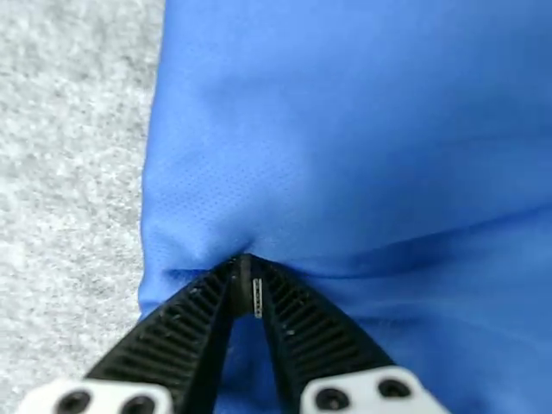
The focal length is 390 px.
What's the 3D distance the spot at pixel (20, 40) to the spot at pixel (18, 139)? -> ~3.0 centimetres
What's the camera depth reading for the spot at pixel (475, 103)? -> ~9.7 centimetres
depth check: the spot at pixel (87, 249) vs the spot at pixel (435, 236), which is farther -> the spot at pixel (87, 249)
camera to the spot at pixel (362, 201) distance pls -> ~10.9 centimetres
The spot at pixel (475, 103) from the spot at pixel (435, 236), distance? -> ~3.8 centimetres
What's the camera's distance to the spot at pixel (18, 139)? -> ~12.1 centimetres
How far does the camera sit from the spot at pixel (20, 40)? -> ~10.7 centimetres
